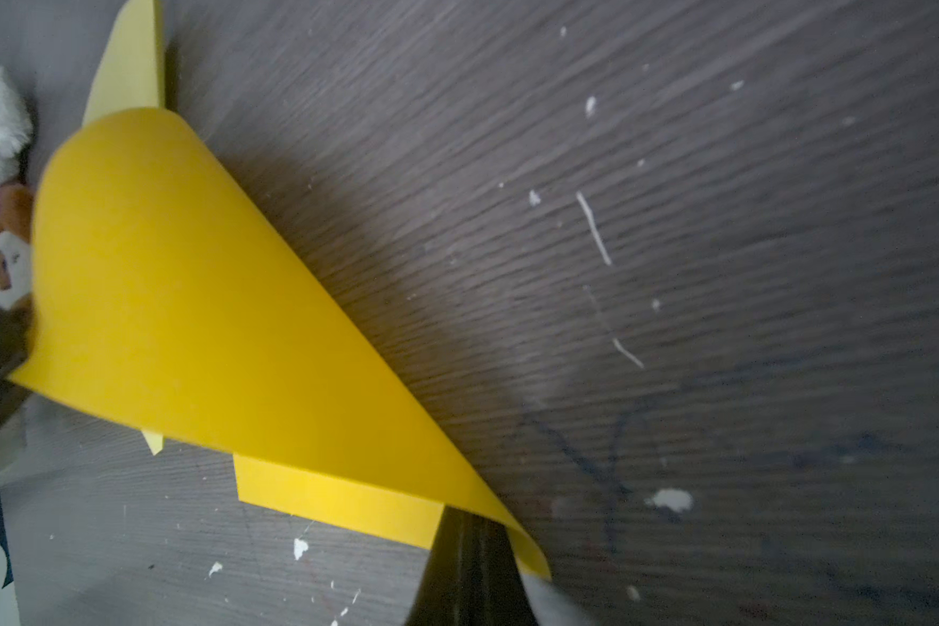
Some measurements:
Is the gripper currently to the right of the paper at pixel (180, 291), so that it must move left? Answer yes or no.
Yes
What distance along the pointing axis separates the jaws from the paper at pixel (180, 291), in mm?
16 mm
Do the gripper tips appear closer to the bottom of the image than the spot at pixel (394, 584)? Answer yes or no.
No
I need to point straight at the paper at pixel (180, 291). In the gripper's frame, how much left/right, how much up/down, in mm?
Left: 72 mm; up: 53 mm
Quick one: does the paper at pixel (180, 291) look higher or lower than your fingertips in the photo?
Higher
